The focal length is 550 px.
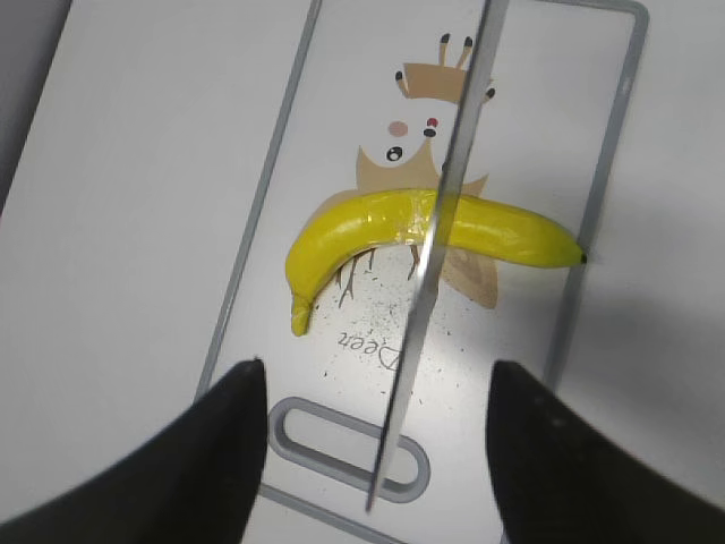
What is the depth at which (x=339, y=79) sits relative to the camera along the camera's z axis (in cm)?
38.4

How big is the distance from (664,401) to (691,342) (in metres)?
0.04

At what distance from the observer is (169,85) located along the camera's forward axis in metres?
0.42

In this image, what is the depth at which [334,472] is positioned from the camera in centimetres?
35.9

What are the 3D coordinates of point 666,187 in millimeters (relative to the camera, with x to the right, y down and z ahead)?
(178, -40, 331)

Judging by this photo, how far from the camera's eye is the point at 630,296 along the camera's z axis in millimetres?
331

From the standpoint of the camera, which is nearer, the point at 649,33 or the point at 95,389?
the point at 649,33

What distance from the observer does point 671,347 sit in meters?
0.32

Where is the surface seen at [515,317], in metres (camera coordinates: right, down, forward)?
(0.091, 0.038, 0.339)

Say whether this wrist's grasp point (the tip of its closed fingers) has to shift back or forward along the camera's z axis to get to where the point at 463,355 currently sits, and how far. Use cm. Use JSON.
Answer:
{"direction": "forward", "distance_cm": 22.4}

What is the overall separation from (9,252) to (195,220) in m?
0.17

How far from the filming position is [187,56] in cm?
42.2

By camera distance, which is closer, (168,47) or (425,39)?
(425,39)

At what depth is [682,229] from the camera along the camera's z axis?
12.88 inches

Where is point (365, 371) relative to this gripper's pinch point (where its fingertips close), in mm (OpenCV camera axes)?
(-3, 42, 238)

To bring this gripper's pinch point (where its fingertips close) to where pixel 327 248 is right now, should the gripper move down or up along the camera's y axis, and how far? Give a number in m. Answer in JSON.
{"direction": "up", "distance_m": 0.037}

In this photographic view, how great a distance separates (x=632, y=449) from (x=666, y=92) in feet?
0.69

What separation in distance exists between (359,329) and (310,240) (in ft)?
0.22

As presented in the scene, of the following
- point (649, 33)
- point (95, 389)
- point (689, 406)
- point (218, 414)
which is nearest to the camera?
point (218, 414)

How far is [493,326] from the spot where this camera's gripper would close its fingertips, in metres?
0.23

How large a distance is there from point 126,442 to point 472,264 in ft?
0.91

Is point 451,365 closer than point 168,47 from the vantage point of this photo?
Yes

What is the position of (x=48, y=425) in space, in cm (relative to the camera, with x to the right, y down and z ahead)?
(-23.9, 12.8, 42.2)

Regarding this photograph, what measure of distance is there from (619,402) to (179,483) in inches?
12.26

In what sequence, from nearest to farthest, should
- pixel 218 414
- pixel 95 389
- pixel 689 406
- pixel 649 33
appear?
1. pixel 218 414
2. pixel 689 406
3. pixel 649 33
4. pixel 95 389

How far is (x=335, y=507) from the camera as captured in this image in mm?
357

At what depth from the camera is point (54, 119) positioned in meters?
0.45
